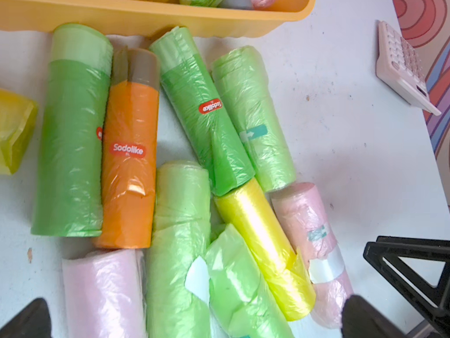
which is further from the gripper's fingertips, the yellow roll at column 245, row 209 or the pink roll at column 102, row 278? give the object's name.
The yellow roll.
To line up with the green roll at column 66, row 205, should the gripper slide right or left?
Left.
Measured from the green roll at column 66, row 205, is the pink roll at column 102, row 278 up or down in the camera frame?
Down.
